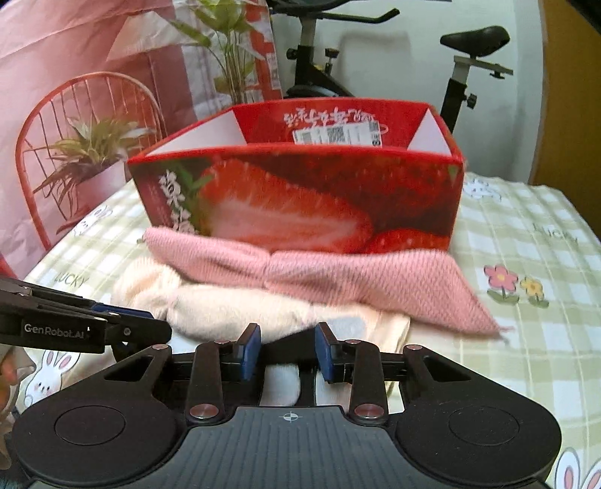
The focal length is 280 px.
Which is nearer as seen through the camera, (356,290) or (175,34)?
(356,290)

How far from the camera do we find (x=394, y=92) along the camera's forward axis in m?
1.005

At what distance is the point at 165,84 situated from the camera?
0.589m

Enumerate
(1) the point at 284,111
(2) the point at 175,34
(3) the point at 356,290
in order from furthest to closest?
1. (2) the point at 175,34
2. (1) the point at 284,111
3. (3) the point at 356,290

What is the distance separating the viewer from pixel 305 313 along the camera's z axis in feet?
0.645

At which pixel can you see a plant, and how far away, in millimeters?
[229,45], 678 millimeters

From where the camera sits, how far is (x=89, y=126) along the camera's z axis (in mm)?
473

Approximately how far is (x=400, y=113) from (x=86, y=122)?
647mm

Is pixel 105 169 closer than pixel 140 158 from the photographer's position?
No

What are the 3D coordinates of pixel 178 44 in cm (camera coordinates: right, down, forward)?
(-30.2, -60.5, 55.6)

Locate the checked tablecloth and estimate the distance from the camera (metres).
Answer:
(526,240), 0.255 metres

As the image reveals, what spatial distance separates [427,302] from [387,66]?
1217mm

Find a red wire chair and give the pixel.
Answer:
(22, 145)

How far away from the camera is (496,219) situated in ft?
0.969

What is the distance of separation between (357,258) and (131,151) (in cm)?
66.7

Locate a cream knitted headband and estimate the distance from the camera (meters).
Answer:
(233, 312), 0.206 meters

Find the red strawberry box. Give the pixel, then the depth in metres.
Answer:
(300, 196), 0.202 metres

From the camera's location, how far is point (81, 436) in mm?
38

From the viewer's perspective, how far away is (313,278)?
0.676ft

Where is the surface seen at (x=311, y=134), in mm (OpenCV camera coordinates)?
(34, -189, 382)

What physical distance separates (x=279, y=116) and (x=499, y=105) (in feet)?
3.403

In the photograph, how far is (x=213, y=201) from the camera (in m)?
0.237

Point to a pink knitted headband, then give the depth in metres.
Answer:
(338, 278), 0.193 metres
